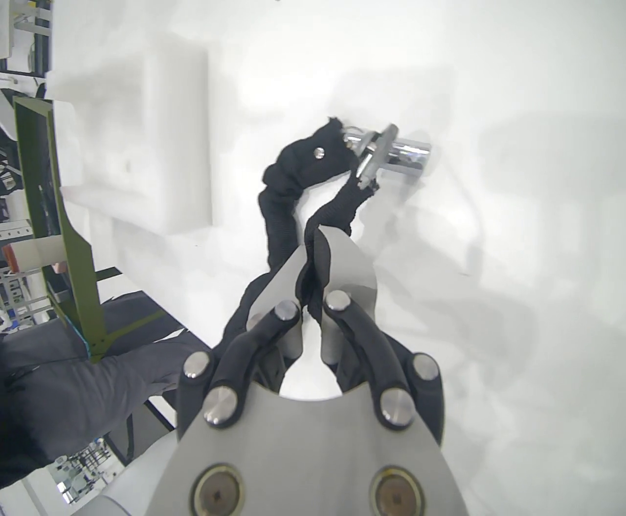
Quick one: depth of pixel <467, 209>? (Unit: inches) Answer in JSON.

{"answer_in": 5.2}

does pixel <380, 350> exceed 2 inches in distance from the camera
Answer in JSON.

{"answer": true}

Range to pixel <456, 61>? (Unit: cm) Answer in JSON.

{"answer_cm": 11.6}

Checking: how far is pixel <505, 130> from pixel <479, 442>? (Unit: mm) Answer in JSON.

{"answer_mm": 214}

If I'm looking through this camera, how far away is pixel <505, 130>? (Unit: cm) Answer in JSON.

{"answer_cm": 11.5}

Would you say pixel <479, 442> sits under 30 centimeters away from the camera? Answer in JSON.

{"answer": true}

